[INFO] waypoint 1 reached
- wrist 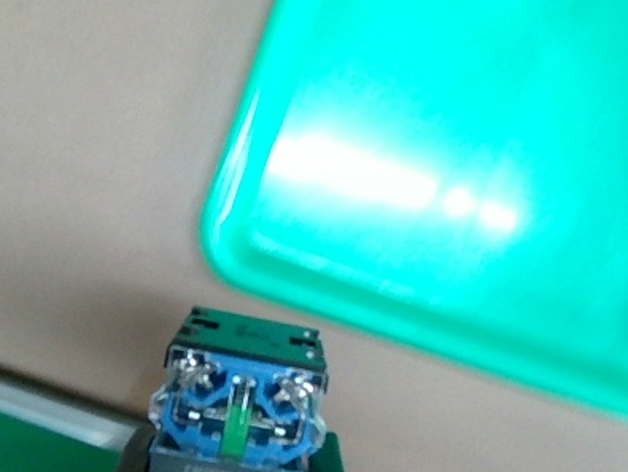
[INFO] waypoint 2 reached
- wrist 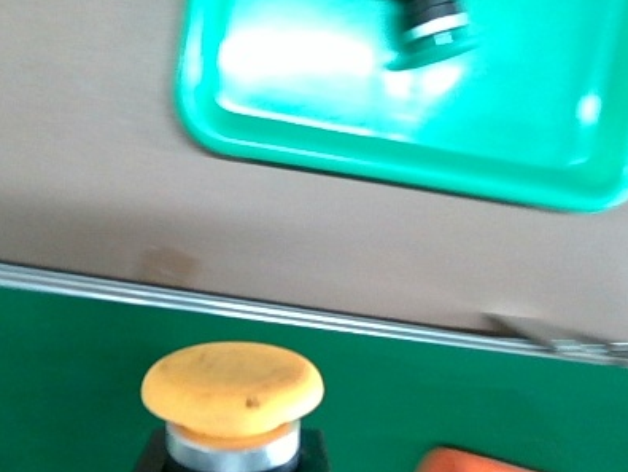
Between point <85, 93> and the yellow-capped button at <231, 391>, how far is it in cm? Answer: 23
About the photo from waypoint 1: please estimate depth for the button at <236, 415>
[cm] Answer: 13
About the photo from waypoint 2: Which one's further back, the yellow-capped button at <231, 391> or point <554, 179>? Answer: point <554, 179>
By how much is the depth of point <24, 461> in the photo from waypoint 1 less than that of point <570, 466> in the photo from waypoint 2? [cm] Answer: 9
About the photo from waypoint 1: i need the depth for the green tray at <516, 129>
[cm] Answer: 31
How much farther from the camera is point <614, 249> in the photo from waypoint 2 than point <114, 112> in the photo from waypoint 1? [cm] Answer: 8
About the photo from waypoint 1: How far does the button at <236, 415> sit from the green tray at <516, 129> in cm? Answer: 24
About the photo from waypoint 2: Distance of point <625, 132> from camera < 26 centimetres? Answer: no
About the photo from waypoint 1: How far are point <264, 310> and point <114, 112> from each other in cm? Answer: 12
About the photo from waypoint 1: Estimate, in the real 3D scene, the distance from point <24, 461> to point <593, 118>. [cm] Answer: 30
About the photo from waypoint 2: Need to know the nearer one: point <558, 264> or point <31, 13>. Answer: point <31, 13>
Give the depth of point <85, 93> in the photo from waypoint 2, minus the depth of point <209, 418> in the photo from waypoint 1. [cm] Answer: 17
